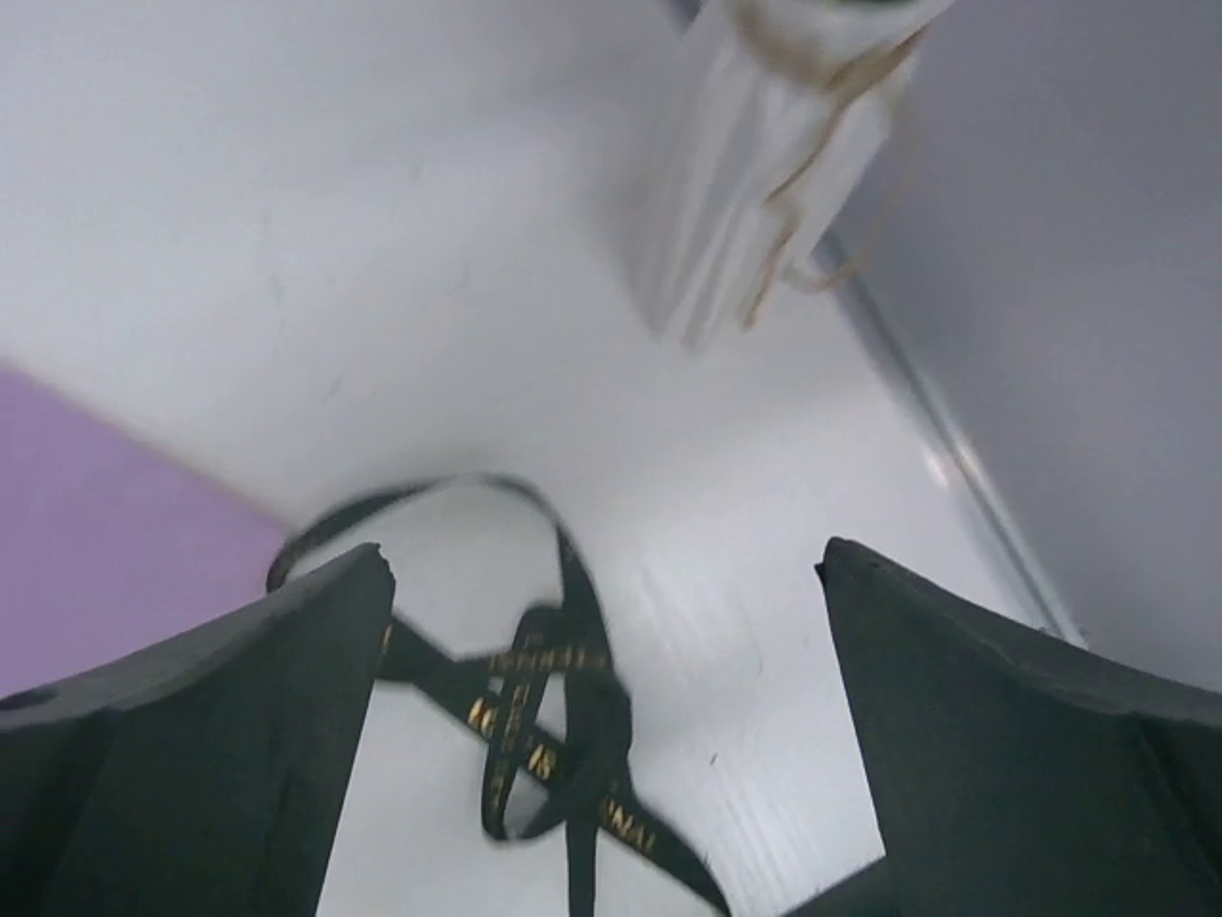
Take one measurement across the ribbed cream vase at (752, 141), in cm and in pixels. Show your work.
Real size ≈ 7.5 cm
Edges: (673, 103), (852, 190)
Size in the image = √((852 - 673)² + (190 - 103)²) = 199 px
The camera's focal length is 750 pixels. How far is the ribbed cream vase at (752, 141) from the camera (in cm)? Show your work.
Distance = focal length × real size / size in the image = 750 × 7.5 / 199 = 28.3 cm
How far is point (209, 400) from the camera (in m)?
0.404
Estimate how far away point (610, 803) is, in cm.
36.4
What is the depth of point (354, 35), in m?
0.457
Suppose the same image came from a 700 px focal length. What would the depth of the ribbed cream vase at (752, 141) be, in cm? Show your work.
Distance = focal length × real size / size in the image = 700 × 7.5 / 199 = 26.4 cm
